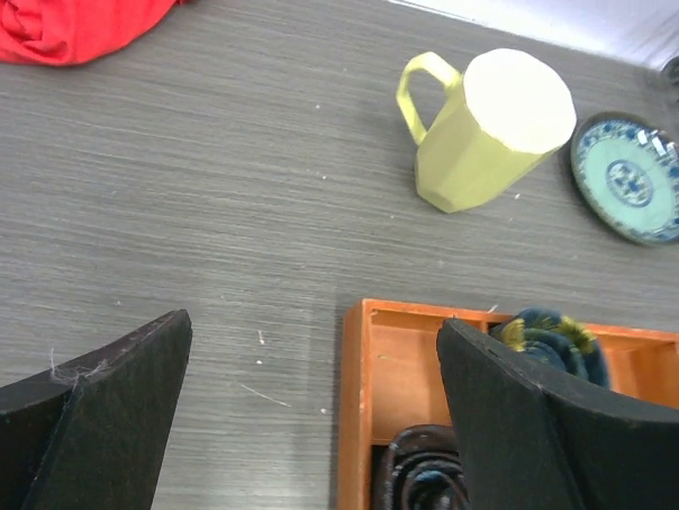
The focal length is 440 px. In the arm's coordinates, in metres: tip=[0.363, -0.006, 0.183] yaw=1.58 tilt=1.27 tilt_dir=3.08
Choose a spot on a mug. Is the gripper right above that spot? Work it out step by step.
Mug: pixel (507, 115)
Where the gripper would land: (262, 385)
Offset right in the image ≈ 0.136 m
Offset up in the image ≈ 0.161 m
Image right, in the arm's axes = (cos(yaw), sin(yaw)) = (cos(1.58), sin(1.58)) = (-0.009, 1.000)
Image up, in the arm's axes = (-sin(yaw), cos(yaw)) = (-1.000, -0.009)
Move = offset right · image right + offset up · image up = 0.136 · (-0.009, 1.000) + 0.161 · (-1.000, -0.009) = (-0.162, 0.135) m
Goal = tip + move = (0.363, -0.006) + (-0.162, 0.135) = (0.201, 0.129) m
Distance to move = √((-0.162)² + 0.135²) = 0.211 m
Lined up (within 0.02 m)? 0.211 ≥ 0.02, so no
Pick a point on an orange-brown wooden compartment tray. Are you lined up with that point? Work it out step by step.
Orange-brown wooden compartment tray: pixel (392, 388)
Where the gripper would land: (262, 385)
Offset right in the image ≈ 0.093 m
Offset up in the image ≈ 0.001 m
Image right, in the arm's axes = (cos(yaw), sin(yaw)) = (cos(1.58), sin(1.58)) = (-0.009, 1.000)
Image up, in the arm's axes = (-sin(yaw), cos(yaw)) = (-1.000, -0.009)
Move = offset right · image right + offset up · image up = 0.093 · (-0.009, 1.000) + 0.001 · (-1.000, -0.009) = (-0.002, 0.093) m
Goal = tip + move = (0.363, -0.006) + (-0.002, 0.093) = (0.361, 0.087) m
Distance to move = √((-0.002)² + 0.093²) = 0.093 m
Lined up (within 0.02 m)? 0.093 ≥ 0.02, so no
